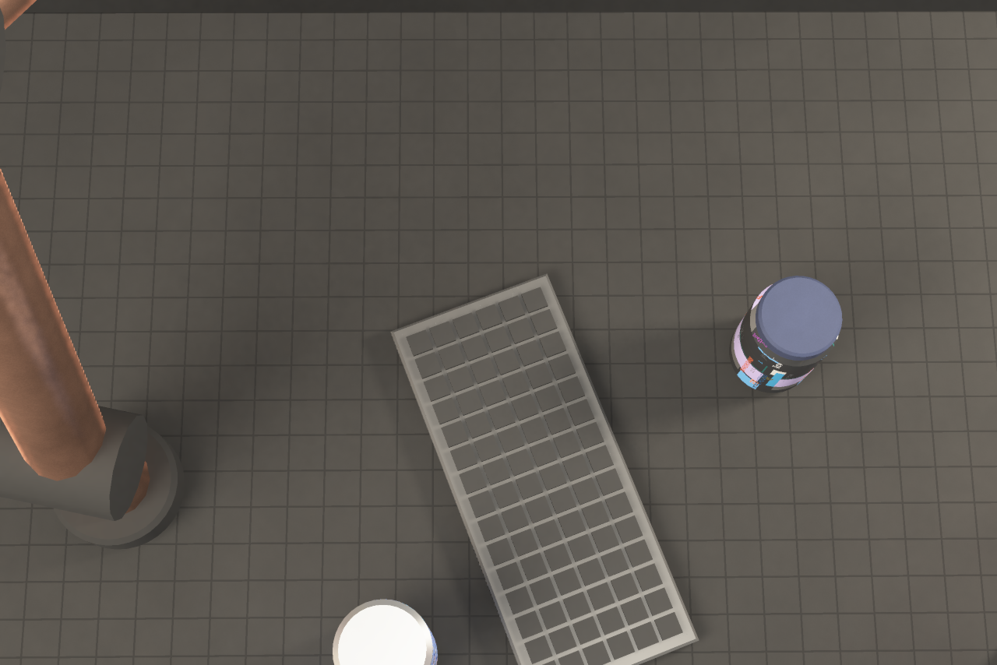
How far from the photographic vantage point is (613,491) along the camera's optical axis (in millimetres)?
1090

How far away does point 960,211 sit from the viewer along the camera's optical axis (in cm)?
116.7

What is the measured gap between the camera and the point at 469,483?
1090 millimetres

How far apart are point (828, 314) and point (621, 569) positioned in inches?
9.46

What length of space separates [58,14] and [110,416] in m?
0.419

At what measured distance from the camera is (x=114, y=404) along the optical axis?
1119 mm

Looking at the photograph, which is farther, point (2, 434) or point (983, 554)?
point (983, 554)

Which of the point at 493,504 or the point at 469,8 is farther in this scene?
the point at 469,8

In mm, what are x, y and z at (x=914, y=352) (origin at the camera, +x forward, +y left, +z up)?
(1137, -325, -16)

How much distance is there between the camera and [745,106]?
1.187 m

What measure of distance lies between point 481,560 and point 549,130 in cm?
35.2

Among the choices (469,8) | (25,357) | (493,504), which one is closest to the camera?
(25,357)

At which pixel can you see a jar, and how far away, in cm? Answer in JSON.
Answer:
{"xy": [785, 334], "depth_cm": 101.9}

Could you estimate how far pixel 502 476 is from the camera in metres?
1.091

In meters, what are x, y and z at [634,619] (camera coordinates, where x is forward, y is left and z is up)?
(1.066, -0.100, -0.210)

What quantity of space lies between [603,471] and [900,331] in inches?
10.32

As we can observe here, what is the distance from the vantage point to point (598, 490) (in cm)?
109.3

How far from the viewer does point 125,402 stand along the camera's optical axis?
1119mm
